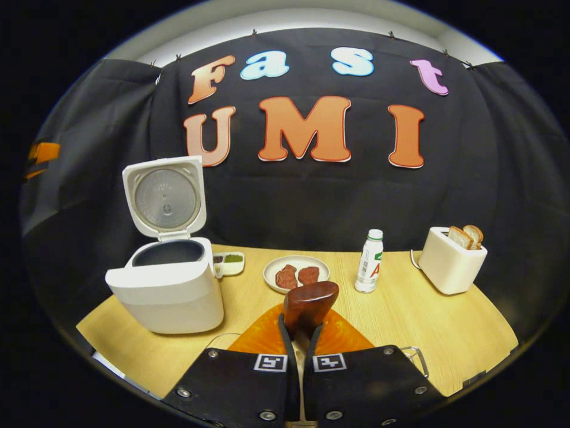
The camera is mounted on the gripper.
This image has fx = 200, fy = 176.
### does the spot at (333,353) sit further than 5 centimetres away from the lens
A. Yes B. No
A

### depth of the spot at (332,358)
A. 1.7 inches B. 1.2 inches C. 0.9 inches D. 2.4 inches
D

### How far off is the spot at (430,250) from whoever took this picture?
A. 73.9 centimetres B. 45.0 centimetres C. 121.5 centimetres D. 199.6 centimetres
B

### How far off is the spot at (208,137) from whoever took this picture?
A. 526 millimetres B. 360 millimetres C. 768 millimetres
C

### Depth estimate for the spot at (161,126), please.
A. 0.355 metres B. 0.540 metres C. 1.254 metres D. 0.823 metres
D

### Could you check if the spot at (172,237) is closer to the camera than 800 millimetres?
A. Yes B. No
A

